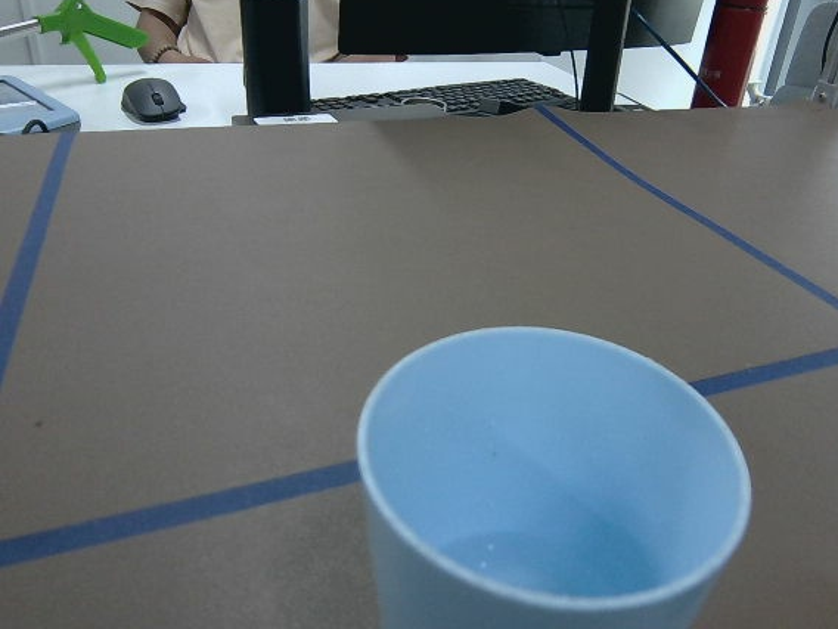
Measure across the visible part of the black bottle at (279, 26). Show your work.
Real span: about 6.6 cm
Opposite edges: (242, 28), (307, 26)
Apparent span = sqrt((307 - 242)^2 + (28 - 26)^2) = 65 px
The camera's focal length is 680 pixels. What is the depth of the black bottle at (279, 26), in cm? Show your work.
Depth = focal length * real span / apparent span = 680 * 6.6 / 65 = 69.0 cm
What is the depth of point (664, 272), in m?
0.39
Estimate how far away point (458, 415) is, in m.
0.17
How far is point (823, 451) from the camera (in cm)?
26.8
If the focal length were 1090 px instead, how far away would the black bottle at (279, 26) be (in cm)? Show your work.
Depth = focal length * real span / apparent span = 1090 * 6.6 / 65 = 110.7 cm
